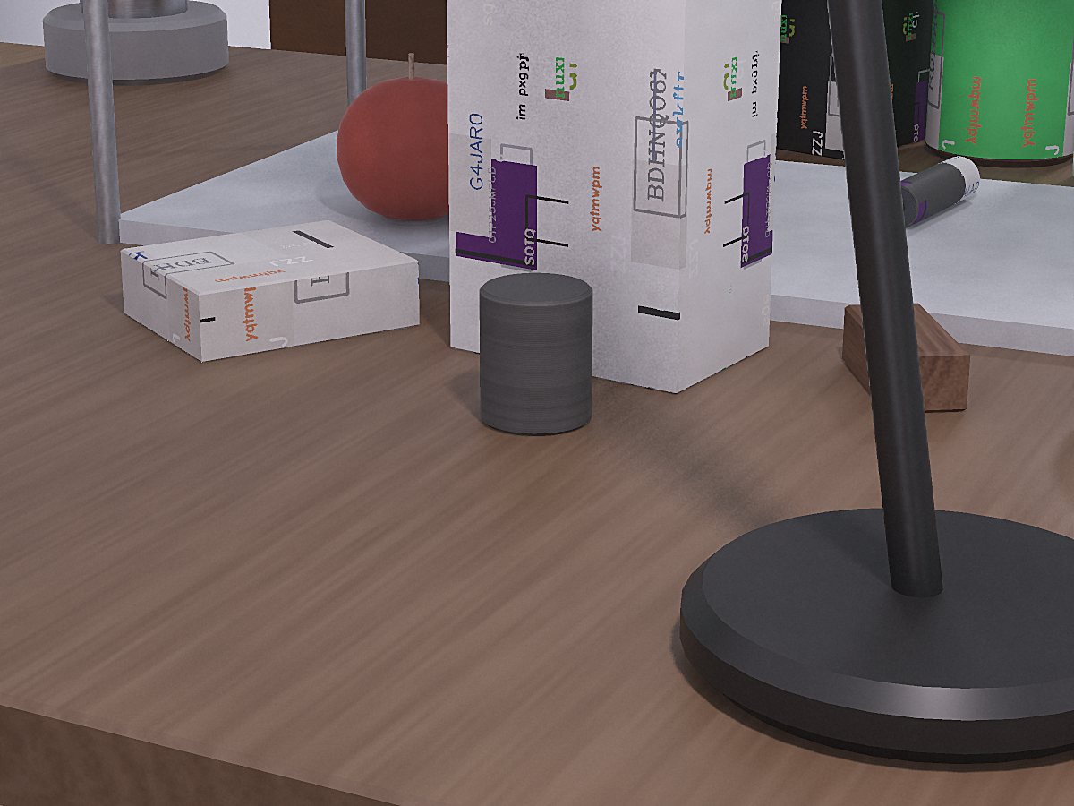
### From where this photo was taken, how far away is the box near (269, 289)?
Approximately 0.746 metres.

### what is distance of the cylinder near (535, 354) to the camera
0.662 metres from the camera.

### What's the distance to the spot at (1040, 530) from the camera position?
The camera is 0.551 metres from the spot at (1040, 530).

